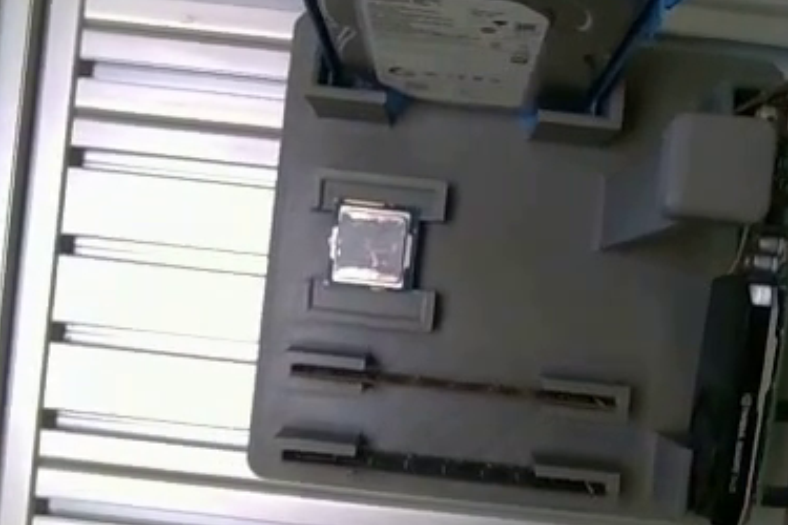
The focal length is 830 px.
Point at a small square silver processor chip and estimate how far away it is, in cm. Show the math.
Position in the image: (372, 242)
Endpoints: (330, 241), (411, 250)
Span in pixels = √((411 − 330)² + (250 − 241)²) = 81 px
Physical span ≈ 3.4 cm
Distance from the camera = focal length × physical span / span in pixels = 830 × 3.4 / 81 = 34.8 cm
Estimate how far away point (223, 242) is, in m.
0.369
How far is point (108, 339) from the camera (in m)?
0.371
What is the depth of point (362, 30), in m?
0.279
